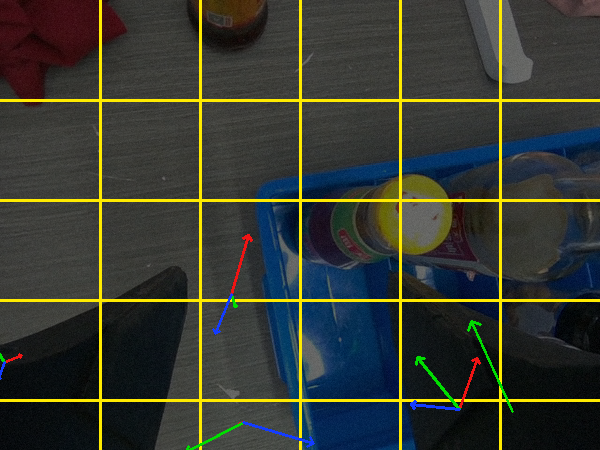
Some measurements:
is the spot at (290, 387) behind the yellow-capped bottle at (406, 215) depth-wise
yes
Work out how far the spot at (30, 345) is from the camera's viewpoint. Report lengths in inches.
2.9
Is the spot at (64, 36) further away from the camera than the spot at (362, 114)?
no
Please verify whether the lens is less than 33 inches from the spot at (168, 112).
yes
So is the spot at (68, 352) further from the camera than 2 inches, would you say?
yes
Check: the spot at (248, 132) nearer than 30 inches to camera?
yes
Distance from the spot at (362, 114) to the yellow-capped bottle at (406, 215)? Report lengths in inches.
9.0
